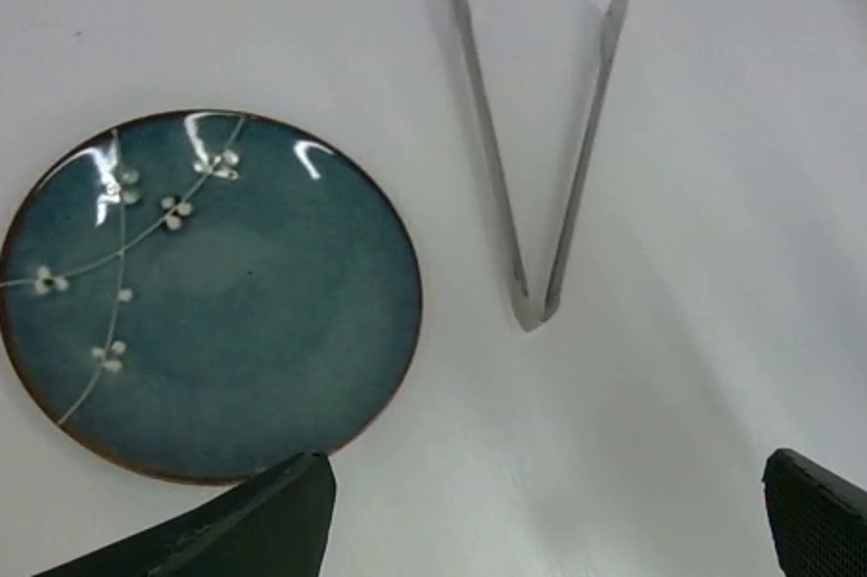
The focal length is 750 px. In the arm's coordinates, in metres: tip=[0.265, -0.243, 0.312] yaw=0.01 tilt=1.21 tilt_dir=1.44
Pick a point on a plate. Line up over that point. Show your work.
Plate: at (210, 290)
Where the gripper would land: (360, 563)
Error right in the picture ≈ -0.095 m
Error up in the picture ≈ 0.143 m
Picture right, in the arm's axes = (cos(yaw), sin(yaw)) = (cos(0.01), sin(0.01)) = (1.000, 0.010)
Picture up, in the arm's axes = (-sin(yaw), cos(yaw)) = (-0.010, 1.000)
Move = error right × picture right + error up × picture up = -0.095 × (1.000, 0.010) + 0.143 × (-0.010, 1.000) = (-0.096, 0.142) m
Goal = tip + move = (0.265, -0.243) + (-0.096, 0.142) = (0.169, -0.101) m
Length of the move = √((-0.096)² + 0.142²) = 0.171 m
Lined up already (within 0.02 m)? 0.171 ≥ 0.02, so no
